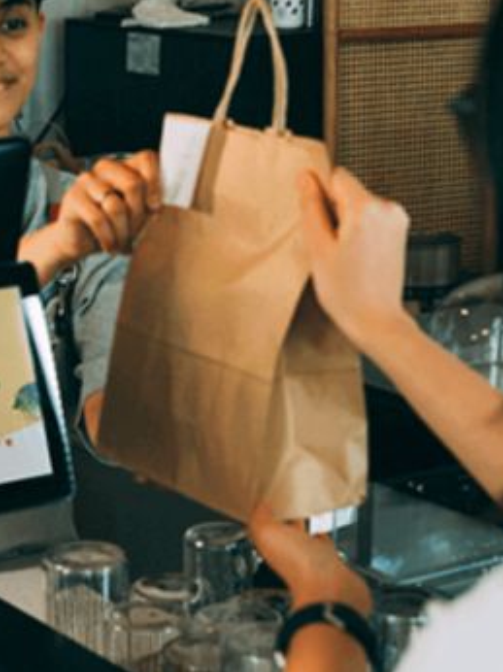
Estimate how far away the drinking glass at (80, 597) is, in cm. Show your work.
Endpoints: (97, 540), (97, 653)
Actual size ≈ 10.1 cm
Size in the image = 653 − 540 = 113 px
Focal length ≈ 1740 px
Depth = focal length × actual size / size in the image = 1740 × 10.1 / 113 = 155.5 cm
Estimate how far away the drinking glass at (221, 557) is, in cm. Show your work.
Endpoints: (217, 520), (217, 602)
Actual size ≈ 7.3 cm
Size in the image = 602 − 520 = 82 px
Depth = focal length × actual size / size in the image = 1740 × 7.3 / 82 = 154.9 cm
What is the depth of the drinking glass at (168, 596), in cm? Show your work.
Endpoints: (135, 581), (203, 604)
Actual size ≈ 6.3 cm
Size in the image = √((203 − 135)² + (604 − 581)²) = 72 px
Depth = focal length × actual size / size in the image = 1740 × 6.3 / 72 = 152.2 cm
